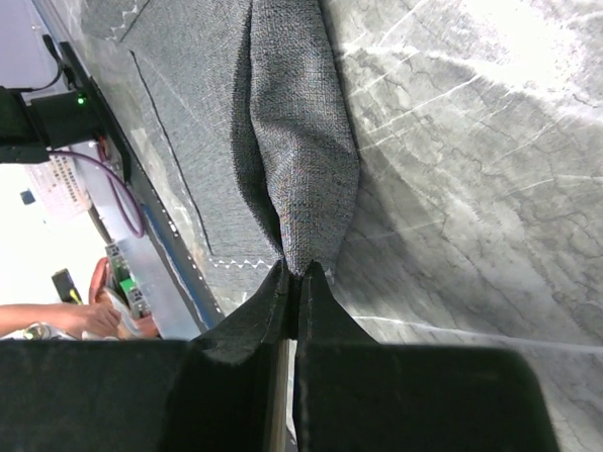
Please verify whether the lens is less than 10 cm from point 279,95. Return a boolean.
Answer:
False
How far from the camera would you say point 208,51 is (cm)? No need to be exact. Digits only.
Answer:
21
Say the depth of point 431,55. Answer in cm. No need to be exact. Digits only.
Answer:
11
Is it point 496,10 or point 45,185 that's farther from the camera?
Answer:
point 45,185
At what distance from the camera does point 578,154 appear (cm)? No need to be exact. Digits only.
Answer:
9
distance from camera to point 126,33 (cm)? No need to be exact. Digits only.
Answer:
28
